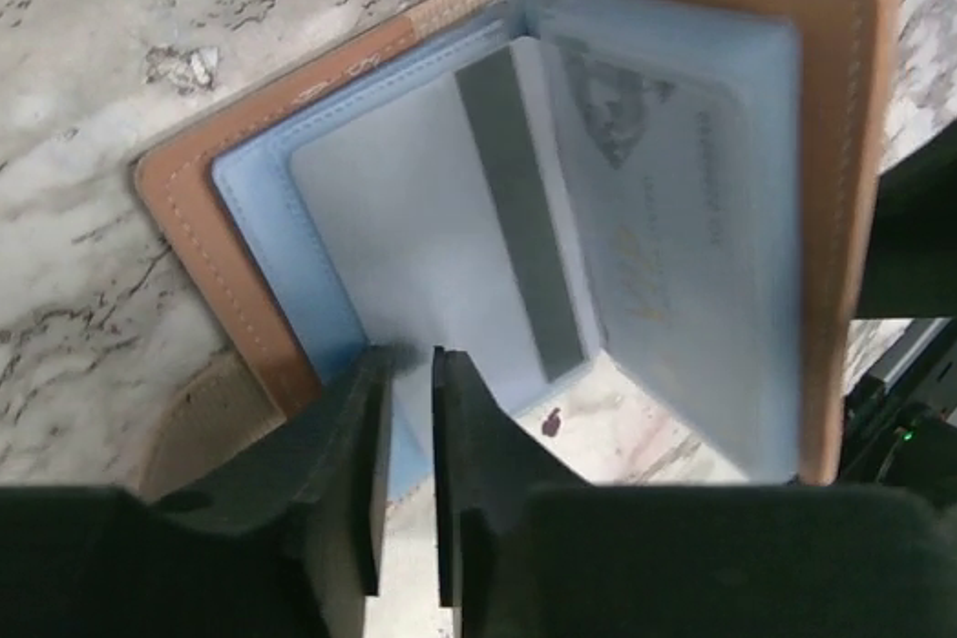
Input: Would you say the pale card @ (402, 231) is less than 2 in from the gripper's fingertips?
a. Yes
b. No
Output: a
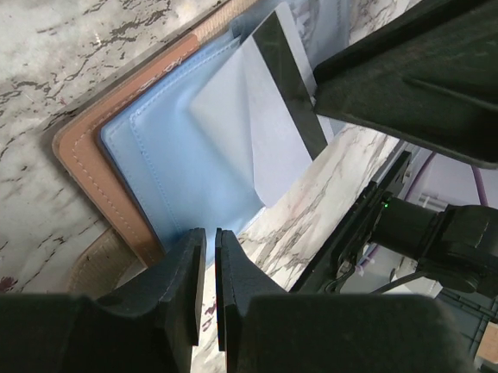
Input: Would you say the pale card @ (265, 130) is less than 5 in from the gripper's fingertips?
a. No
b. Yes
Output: b
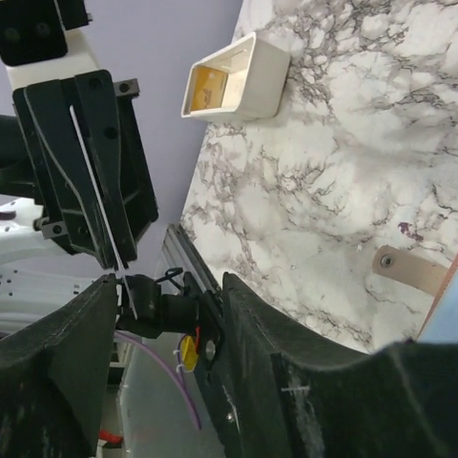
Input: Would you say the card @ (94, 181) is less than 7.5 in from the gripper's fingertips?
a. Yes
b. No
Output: a
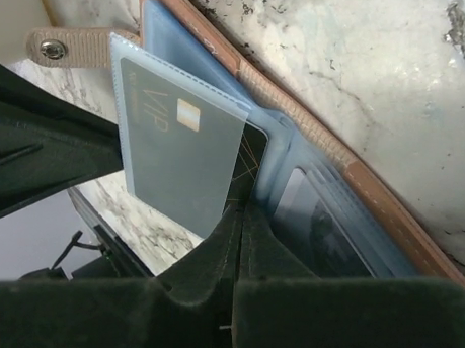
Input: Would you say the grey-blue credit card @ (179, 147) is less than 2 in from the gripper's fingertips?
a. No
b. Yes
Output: b
